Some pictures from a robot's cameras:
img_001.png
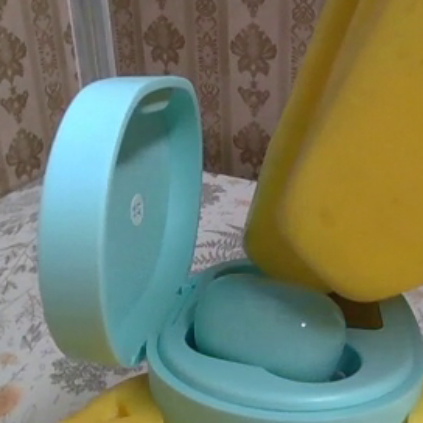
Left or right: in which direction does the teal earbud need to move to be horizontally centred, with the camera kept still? left
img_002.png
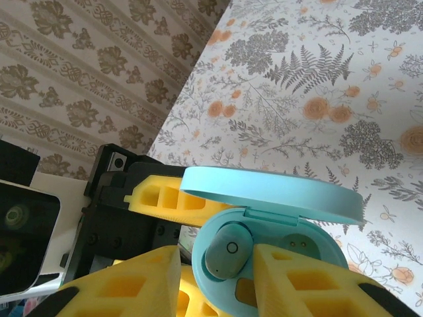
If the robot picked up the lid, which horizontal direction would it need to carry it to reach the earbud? left
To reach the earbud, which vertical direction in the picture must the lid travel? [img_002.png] down
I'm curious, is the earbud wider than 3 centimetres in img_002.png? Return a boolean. false
